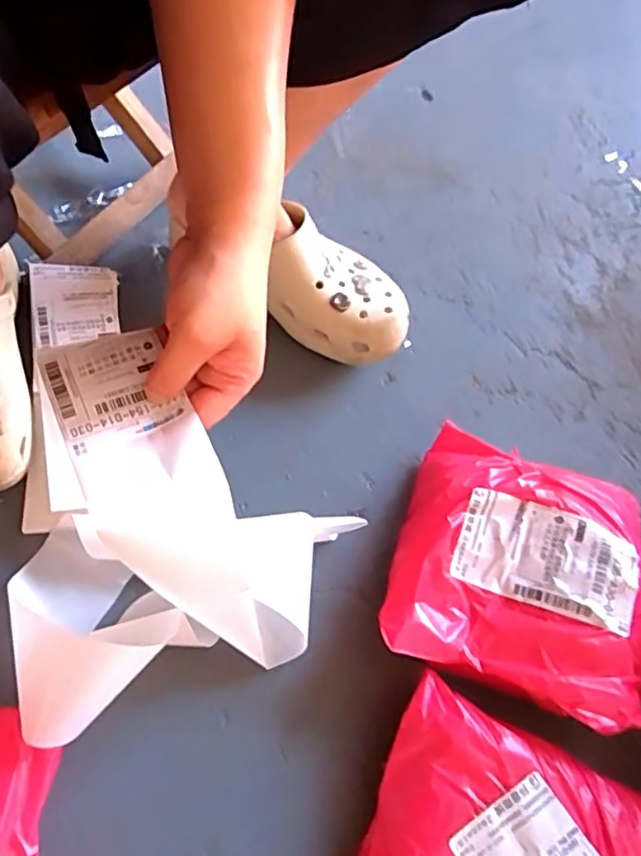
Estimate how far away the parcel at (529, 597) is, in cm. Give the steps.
Endpoints: (400, 529), (640, 625)
True size: about 21.1 cm
Apparent size = sqrt((640 - 400)^2 + (625 - 529)^2) = 258 px
Focal length: about 600 px
Depth = focal length * true size / apparent size = 600 * 21.1 / 258 = 49.1 cm
